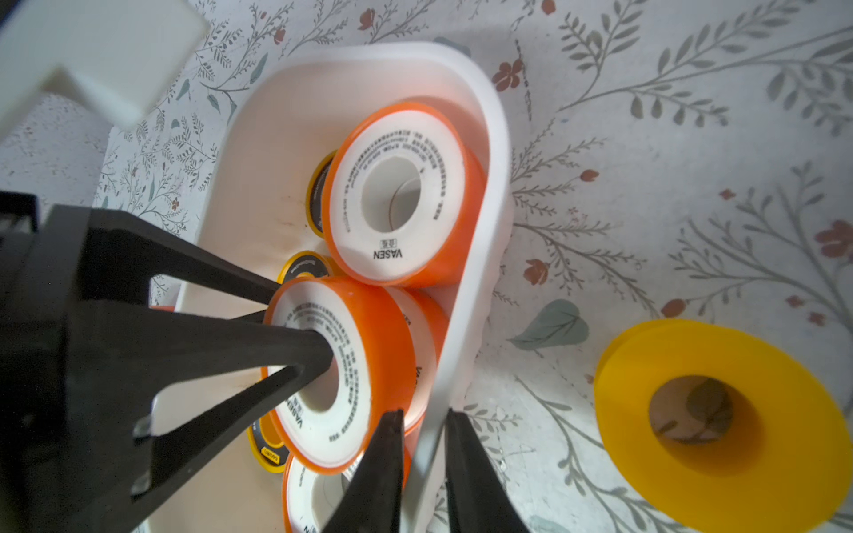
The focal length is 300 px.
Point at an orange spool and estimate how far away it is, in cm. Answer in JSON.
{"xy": [407, 176], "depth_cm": 13.2}
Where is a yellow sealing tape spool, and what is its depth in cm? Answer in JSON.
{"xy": [765, 480], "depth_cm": 8.4}
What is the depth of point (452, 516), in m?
0.072
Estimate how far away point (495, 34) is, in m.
0.170
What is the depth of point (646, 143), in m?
0.128
